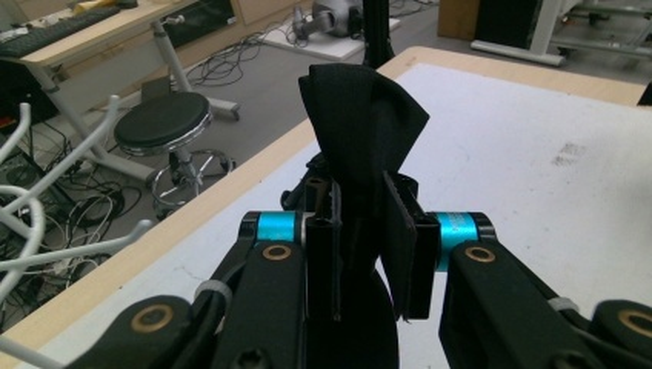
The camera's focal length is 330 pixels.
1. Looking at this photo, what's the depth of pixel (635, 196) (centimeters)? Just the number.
35
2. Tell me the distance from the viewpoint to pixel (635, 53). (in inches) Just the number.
69
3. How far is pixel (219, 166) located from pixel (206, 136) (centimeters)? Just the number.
37
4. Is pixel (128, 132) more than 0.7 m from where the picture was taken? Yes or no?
Yes.
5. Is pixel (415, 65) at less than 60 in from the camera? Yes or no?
Yes.
